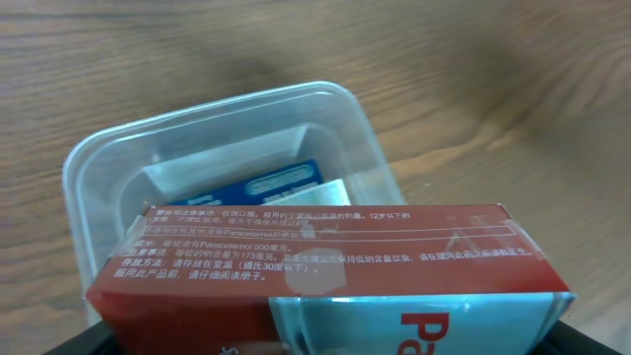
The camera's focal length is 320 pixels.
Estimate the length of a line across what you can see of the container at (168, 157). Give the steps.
Real span ~ 13.4 cm
Edges: (69, 218), (373, 133)
Span in the image = sqrt((373 - 69)**2 + (218 - 133)**2) = 316 px
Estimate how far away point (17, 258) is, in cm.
19.3
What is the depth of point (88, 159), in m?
0.13
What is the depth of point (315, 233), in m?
0.07
